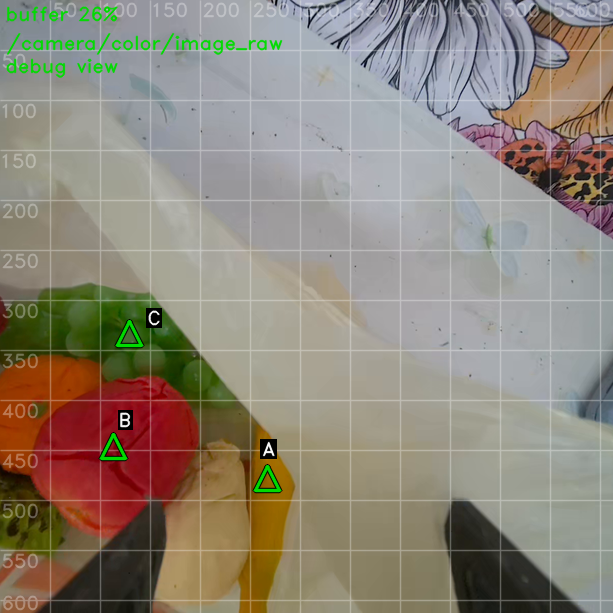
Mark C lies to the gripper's left.
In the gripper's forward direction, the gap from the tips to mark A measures 98 millimetres.
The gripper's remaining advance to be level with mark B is 52 millimetres.
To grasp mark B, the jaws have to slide left.
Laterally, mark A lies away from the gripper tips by 24 millimetres left.
